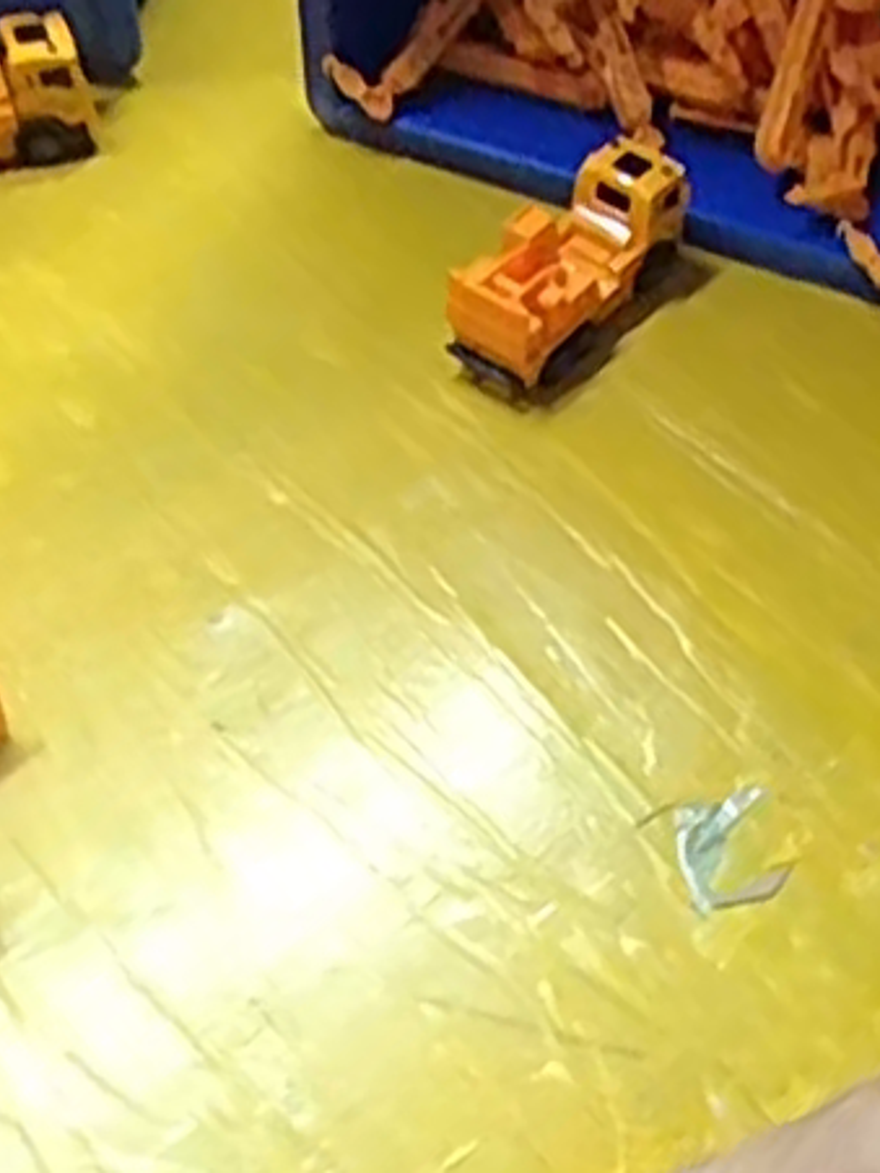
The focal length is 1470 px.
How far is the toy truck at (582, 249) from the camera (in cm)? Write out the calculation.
Edge pixels: (461, 363), (678, 162)
Actual size ≈ 10.6 cm
Apparent size = sqrt((678 - 461)^2 + (363 - 162)^2) = 296 px
Depth = focal length * actual size / apparent size = 1470 * 10.6 / 296 = 52.6 cm
